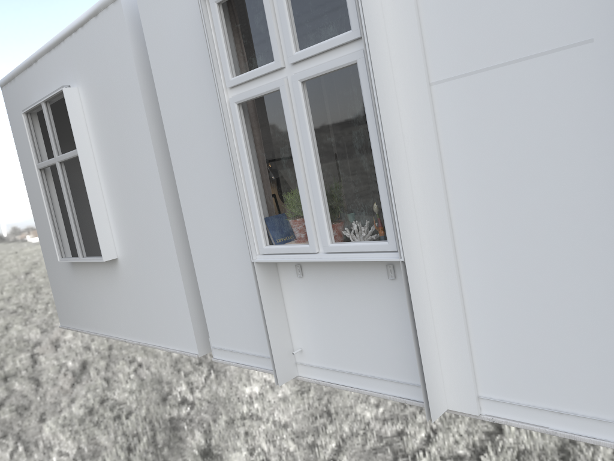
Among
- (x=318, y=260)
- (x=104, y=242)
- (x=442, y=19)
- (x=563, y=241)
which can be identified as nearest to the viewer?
(x=563, y=241)

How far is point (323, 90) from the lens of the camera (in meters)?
2.60

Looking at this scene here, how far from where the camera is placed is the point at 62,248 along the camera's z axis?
5.42 meters

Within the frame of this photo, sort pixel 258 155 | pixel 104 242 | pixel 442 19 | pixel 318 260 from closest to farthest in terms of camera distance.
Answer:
pixel 442 19 < pixel 318 260 < pixel 258 155 < pixel 104 242

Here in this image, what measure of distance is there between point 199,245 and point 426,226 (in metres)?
1.91

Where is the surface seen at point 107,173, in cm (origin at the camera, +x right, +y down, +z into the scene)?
(-171, -47, 456)

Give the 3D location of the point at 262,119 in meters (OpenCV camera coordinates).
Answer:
(-0.25, -0.60, 2.94)

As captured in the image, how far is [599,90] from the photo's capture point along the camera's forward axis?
1.89 metres

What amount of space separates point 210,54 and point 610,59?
80.1 inches

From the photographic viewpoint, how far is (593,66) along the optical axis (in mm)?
1886

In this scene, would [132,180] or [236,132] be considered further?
[132,180]

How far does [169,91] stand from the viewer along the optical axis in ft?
12.1

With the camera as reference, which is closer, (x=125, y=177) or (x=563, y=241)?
(x=563, y=241)

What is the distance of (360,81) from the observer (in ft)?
7.91

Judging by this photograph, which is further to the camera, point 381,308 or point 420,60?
point 381,308

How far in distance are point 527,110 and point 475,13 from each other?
17.5 inches

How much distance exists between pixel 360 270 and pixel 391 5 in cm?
131

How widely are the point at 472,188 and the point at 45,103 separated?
13.7 ft

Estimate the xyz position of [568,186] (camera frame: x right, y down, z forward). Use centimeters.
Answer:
(100, -16, 203)

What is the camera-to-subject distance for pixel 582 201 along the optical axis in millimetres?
2006

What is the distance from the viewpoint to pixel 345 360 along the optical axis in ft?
10.1

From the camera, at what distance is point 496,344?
238cm

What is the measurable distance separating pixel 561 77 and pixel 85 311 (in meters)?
5.05
